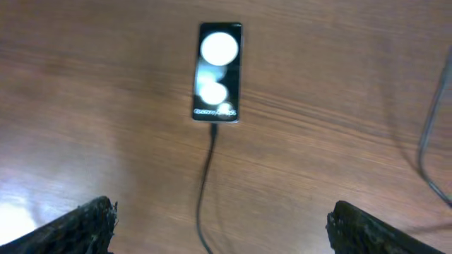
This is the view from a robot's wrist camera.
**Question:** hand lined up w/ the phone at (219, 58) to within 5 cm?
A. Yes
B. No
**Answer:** A

